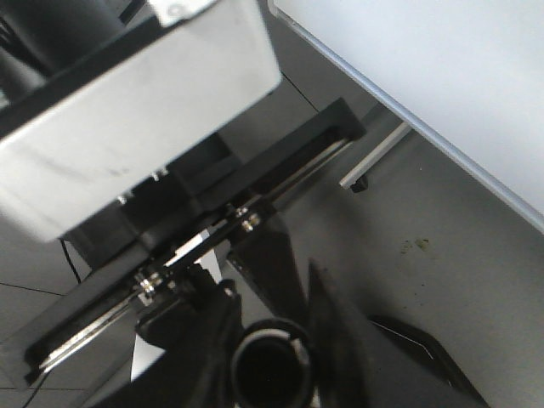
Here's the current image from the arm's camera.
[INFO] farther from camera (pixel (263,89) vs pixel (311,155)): pixel (311,155)
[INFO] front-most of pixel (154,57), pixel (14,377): pixel (154,57)
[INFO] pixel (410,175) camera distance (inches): 45.3
